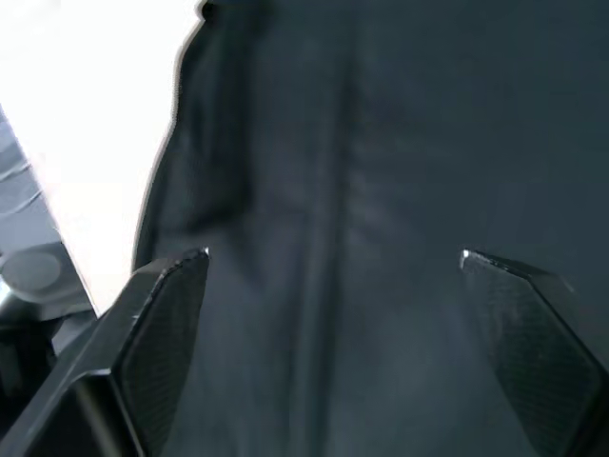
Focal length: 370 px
Prompt: How far is the surface at (480, 272) from where the picture was taken, in cm?
Response: 9.5

Prompt: Along the viewing direction, how far away is the surface at (97, 172), in cm?
Response: 23.4

Prompt: Depth check: is the surface at (76, 180) in front of the surface at (168, 388) from the camera's point of view?
Response: No.

Prompt: Tell me how far it is between the surface at (480, 272) and the surface at (97, 172). Answer in cm.
Response: 22.7

Prompt: Between the surface at (139, 412) and the surface at (119, 141), how far is it, in cm?
Response: 21.5

Prompt: in the picture how much farther away the surface at (119, 141) is than the surface at (139, 412)
Answer in cm.
Response: 17.6

Prompt: From this vantage point, how far off is the surface at (166, 274), in cm?
Response: 7.6

